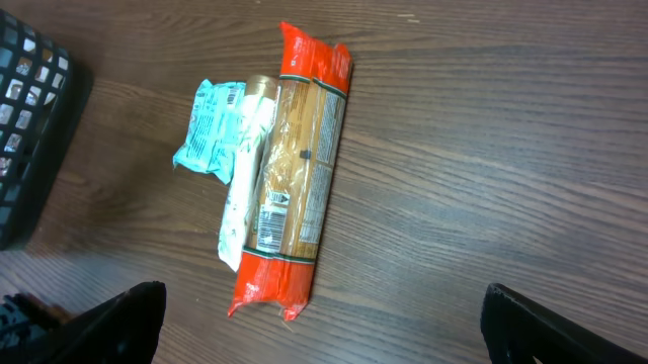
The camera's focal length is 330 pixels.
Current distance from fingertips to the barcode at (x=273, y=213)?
23.1 centimeters
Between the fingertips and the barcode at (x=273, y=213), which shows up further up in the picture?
the barcode at (x=273, y=213)
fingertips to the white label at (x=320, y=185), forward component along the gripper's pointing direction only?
23.9 centimeters
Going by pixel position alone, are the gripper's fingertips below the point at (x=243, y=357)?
no
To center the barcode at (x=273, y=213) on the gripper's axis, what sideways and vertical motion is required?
left 4.7 centimeters / down 9.2 centimeters
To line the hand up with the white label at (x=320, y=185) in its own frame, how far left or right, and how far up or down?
left 0.2 centimeters / down 7.7 centimeters
